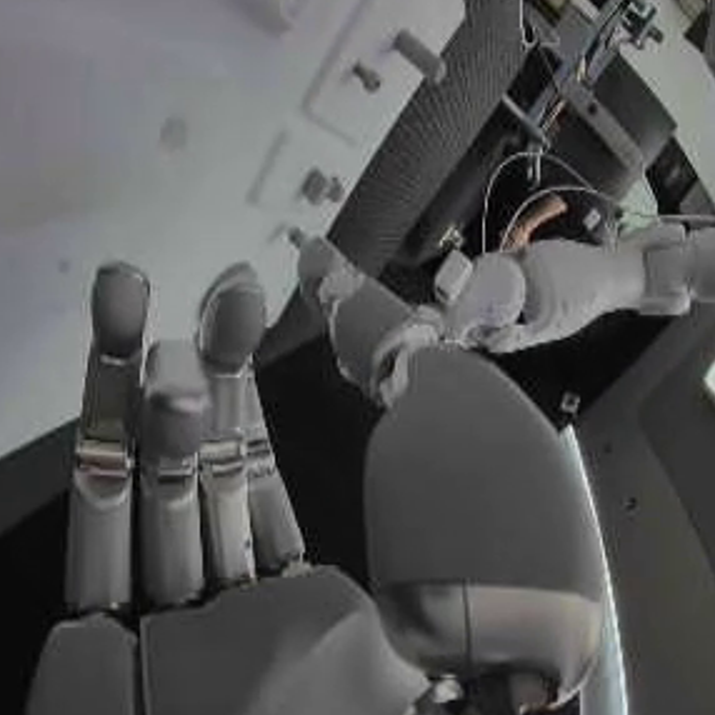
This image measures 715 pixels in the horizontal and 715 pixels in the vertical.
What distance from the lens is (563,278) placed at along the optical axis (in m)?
0.399

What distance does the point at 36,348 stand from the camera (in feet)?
0.427

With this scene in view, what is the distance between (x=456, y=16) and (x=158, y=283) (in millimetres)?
341

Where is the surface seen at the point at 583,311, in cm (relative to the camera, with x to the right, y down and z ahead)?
(30.4, -5.1, 39.6)

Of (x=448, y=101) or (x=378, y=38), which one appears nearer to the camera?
(x=378, y=38)

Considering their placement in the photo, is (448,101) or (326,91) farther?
(448,101)

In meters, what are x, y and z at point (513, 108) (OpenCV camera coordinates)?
(0.569, -0.698, 1.009)

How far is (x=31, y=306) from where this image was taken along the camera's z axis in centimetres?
11.2

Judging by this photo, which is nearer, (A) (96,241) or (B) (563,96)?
(A) (96,241)

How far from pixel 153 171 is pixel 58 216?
5.2 cm

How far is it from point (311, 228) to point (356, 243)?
0.615 feet

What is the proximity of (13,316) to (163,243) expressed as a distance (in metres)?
0.096

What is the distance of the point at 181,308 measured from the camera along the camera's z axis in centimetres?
24.2

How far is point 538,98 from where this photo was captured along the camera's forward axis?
0.997 metres

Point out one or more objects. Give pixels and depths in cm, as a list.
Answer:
- board (46, 153): 8.2 cm

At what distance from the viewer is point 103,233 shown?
0.132 m

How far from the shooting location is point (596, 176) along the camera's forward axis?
3.295ft

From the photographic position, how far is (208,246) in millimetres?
223
